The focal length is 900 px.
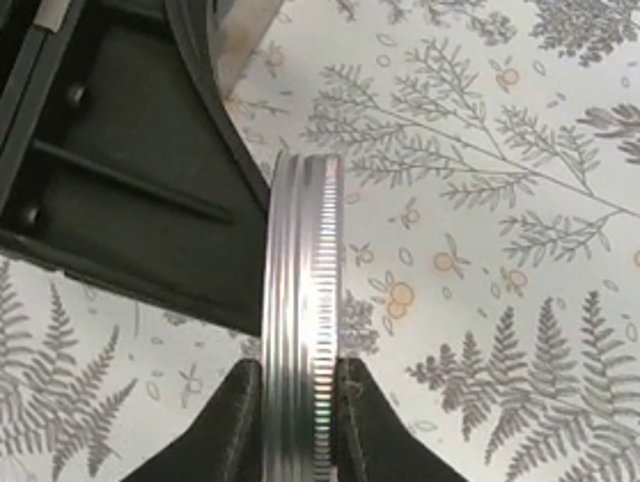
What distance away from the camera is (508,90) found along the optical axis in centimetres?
43.2

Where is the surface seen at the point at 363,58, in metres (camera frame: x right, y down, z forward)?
(0.022, -0.091, 0.451)

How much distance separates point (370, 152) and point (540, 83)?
0.087 meters

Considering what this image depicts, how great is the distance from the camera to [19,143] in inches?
7.70

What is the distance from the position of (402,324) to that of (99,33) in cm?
23.4

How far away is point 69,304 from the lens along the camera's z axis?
1.455 ft

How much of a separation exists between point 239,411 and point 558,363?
30.1 centimetres

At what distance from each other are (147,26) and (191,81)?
0.016m

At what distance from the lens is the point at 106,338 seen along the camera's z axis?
434mm

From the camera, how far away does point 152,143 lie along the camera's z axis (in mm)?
211

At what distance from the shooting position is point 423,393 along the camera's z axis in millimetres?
399

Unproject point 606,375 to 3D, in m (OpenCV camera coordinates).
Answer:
(0.123, 0.058, 0.387)

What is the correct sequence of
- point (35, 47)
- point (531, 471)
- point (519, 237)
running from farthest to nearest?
1. point (519, 237)
2. point (531, 471)
3. point (35, 47)

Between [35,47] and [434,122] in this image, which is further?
[434,122]

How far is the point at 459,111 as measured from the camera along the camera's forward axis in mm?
434

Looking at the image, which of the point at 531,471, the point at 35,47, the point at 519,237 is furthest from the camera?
the point at 519,237

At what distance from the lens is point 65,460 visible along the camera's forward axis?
42.1 cm

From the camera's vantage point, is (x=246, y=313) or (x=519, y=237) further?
(x=519, y=237)

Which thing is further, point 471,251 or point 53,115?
point 471,251

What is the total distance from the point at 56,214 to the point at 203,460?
123 mm

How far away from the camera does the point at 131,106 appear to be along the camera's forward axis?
8.36 inches

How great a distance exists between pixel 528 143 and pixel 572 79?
0.125ft

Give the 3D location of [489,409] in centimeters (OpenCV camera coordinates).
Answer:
(7.4, 7.4, 39.2)
